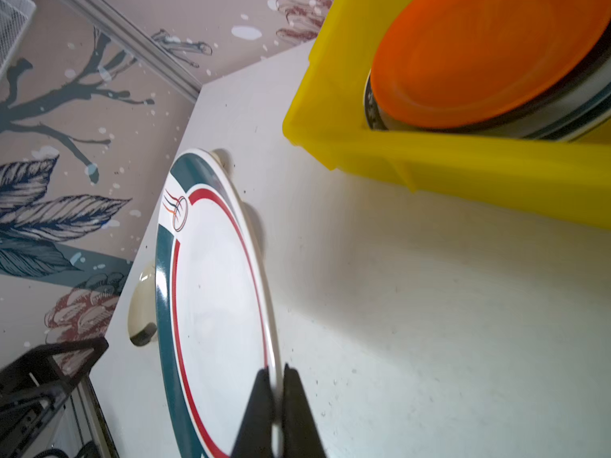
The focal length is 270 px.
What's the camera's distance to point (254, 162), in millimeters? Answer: I'd estimate 439mm.
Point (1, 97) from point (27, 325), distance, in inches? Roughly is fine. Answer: Close to 17in.
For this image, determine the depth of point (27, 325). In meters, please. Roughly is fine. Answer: Its depth is about 0.52m.
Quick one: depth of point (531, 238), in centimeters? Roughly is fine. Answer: Estimated at 21cm.
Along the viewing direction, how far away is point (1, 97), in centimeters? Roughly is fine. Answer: 44cm.
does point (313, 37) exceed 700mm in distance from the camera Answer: no
